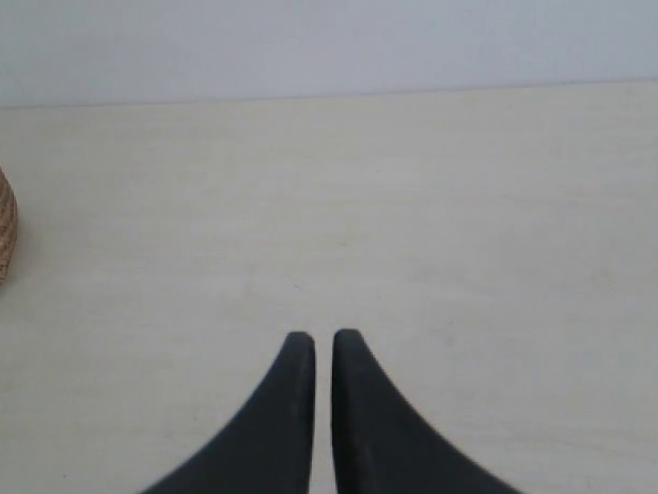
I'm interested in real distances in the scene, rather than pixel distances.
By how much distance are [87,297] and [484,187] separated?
34.4 centimetres

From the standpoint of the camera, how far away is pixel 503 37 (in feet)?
1.938

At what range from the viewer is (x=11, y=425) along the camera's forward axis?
0.327 metres

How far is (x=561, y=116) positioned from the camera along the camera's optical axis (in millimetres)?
557

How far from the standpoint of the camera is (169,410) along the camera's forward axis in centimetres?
32.5

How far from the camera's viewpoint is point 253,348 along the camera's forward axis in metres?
0.355

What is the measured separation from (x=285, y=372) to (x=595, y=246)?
36.5cm

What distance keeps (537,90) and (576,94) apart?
42mm

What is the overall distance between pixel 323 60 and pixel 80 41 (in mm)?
316

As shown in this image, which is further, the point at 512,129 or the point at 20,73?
the point at 20,73

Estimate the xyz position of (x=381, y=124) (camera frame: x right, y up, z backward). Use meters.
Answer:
(0.059, 0.138, -0.588)

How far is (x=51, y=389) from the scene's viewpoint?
34.5 centimetres

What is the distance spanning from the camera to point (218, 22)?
24.73 inches

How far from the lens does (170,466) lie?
0.296m

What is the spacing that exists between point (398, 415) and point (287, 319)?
0.292m

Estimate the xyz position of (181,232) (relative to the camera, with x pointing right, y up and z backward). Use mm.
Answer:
(-131, 13, -466)

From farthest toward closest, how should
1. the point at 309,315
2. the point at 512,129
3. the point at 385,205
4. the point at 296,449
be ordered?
the point at 512,129 → the point at 385,205 → the point at 309,315 → the point at 296,449

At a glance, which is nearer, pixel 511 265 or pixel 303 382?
pixel 303 382

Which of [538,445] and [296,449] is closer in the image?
[296,449]

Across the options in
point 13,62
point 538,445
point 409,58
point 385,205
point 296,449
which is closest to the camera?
point 296,449

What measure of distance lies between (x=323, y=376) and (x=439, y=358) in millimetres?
73

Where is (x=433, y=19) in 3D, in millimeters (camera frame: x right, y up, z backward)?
(117, 256, -589)

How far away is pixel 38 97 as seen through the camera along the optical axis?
737 mm
